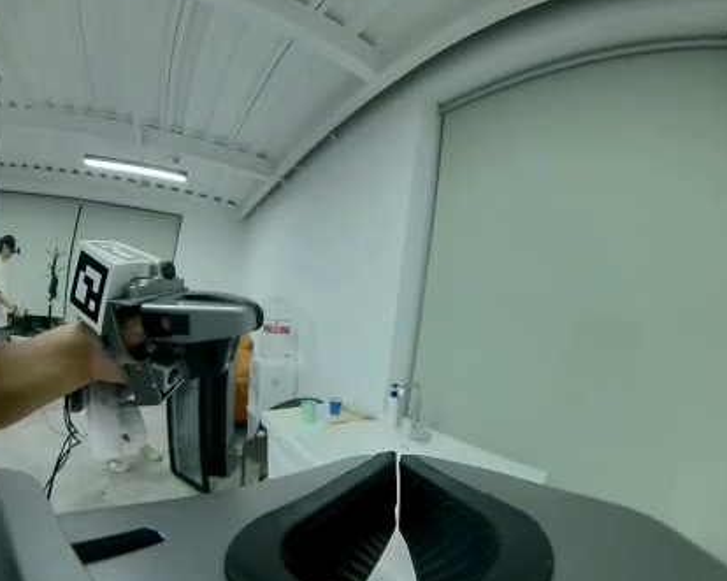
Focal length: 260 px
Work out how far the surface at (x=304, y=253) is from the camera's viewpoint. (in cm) 224.4 centimetres.
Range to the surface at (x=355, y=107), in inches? 67.8 inches.
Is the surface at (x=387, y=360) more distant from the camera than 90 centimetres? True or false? True.
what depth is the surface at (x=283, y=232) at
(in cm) 281.3 centimetres.
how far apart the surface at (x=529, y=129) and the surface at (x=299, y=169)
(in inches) 94.5 inches.
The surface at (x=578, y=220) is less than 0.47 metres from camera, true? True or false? False.
